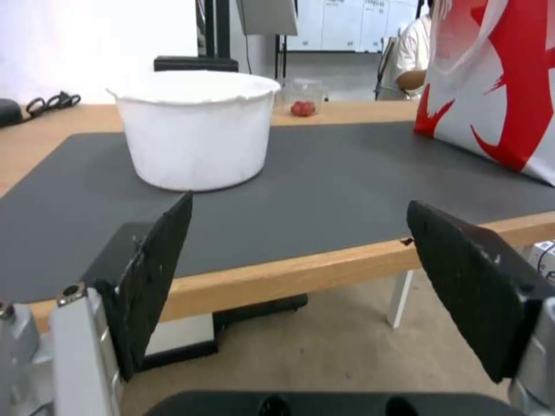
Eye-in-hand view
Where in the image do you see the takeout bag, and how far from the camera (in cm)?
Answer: [496, 86], 43.8 centimetres
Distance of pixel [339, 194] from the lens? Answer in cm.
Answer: 37.7 centimetres
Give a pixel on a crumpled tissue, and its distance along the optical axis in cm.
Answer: not found
